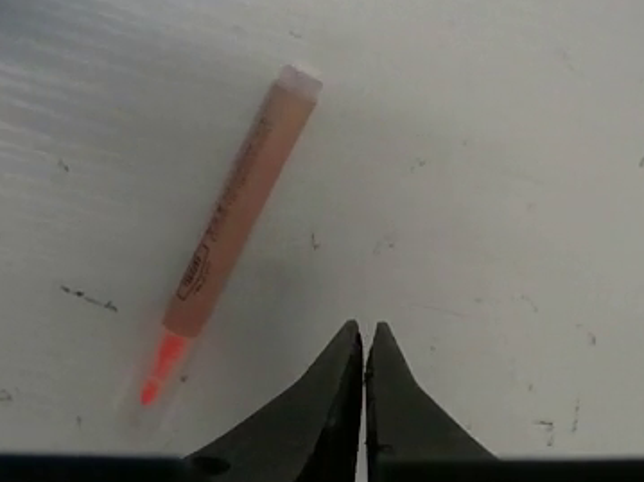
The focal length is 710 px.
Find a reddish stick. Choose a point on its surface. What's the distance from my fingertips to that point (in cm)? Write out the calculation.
Where the fingertips would meet: at (365, 339), depth ≈ 14.9 cm
Reddish stick: at (234, 233), depth ≈ 19.8 cm
Forward = object depth - fingertip depth = 19.8 - 14.9 = 4.9 cm
Right of the fingertips ≈ -3.9 cm
Down from the fingertips ≈ -2.4 cm
Distance = √(forward² + right² + down²) = √(4.9² + (-3.9)² + (-2.4)²) = 6.7 cm
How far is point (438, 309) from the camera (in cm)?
22.9
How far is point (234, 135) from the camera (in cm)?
19.0
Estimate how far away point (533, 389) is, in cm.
25.4
